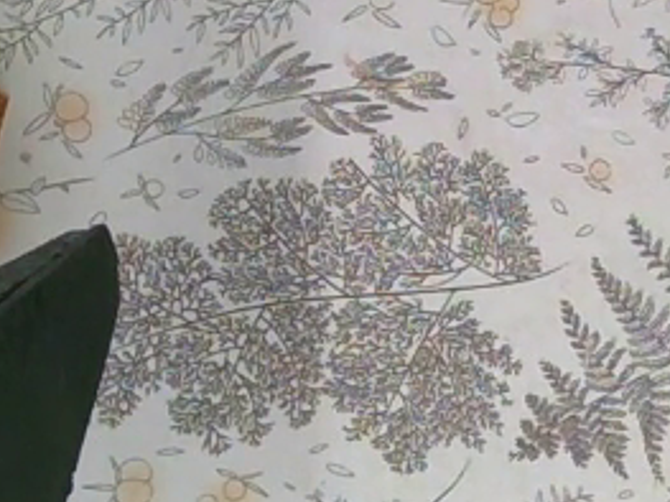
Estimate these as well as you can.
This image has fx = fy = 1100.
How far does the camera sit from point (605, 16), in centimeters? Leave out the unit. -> 36.9
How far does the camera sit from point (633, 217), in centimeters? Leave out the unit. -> 36.8
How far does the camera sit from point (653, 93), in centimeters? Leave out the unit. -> 37.0
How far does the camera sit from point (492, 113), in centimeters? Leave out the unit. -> 36.5
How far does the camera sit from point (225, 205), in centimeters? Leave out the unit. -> 35.7
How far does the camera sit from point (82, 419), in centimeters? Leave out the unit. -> 14.0
